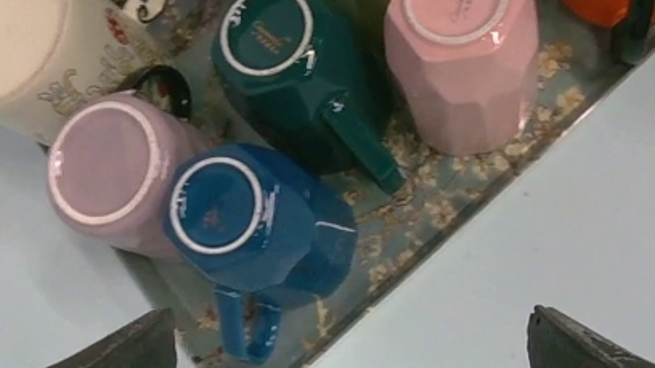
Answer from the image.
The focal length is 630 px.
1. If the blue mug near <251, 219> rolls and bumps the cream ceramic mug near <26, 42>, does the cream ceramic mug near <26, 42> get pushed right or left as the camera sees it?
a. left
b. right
a
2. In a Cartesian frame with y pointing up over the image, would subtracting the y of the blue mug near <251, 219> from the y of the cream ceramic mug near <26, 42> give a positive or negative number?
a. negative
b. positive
b
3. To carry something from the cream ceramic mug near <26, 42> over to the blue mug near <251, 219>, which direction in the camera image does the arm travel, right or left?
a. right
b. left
a
